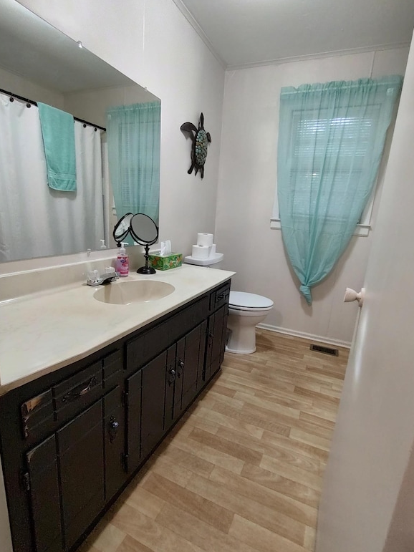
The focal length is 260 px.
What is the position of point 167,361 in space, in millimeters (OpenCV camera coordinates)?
(-187, 409, 1252)

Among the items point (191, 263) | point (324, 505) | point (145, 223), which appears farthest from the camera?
point (191, 263)

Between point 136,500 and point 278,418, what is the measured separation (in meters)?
0.91

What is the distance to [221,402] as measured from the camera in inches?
69.7

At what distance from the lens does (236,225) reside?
9.39 ft

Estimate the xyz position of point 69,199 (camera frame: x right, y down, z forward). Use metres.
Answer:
(-0.66, -0.37, 1.30)

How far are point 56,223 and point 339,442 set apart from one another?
4.79 feet

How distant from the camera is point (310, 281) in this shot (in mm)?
2549

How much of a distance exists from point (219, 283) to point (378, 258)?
3.25 ft

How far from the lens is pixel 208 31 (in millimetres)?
2054

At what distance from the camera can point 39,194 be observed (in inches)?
45.4

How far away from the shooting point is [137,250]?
1784 millimetres

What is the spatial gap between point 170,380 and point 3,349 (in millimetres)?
761

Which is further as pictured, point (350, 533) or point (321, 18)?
point (321, 18)

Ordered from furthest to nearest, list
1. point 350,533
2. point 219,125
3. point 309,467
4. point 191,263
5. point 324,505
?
point 219,125, point 191,263, point 309,467, point 324,505, point 350,533

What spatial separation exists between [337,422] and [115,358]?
0.94 m

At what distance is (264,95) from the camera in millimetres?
2491

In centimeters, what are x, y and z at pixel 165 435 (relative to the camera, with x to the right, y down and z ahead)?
(-23, 88, 144)

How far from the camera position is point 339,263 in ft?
8.15

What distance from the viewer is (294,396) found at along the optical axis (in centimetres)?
186

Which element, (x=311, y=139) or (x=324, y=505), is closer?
(x=324, y=505)

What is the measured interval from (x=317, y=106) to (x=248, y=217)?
1127 mm

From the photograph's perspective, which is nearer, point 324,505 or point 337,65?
point 324,505
